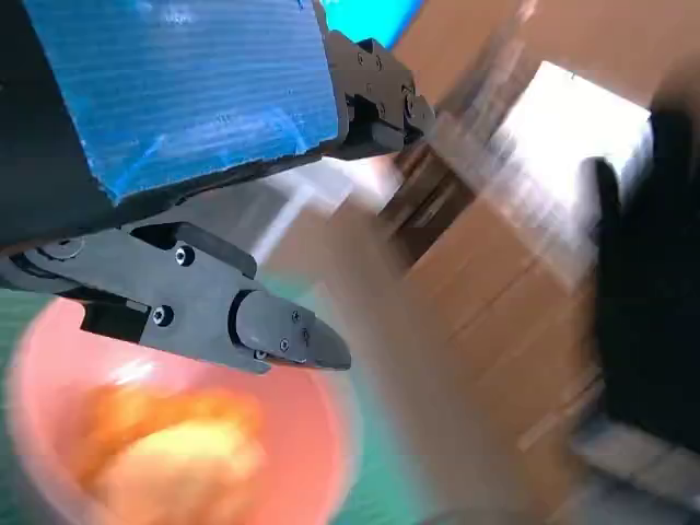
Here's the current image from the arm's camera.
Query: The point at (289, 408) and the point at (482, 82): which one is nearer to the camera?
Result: The point at (289, 408)
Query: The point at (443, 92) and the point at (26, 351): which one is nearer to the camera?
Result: The point at (26, 351)
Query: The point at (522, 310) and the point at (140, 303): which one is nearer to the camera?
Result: The point at (140, 303)
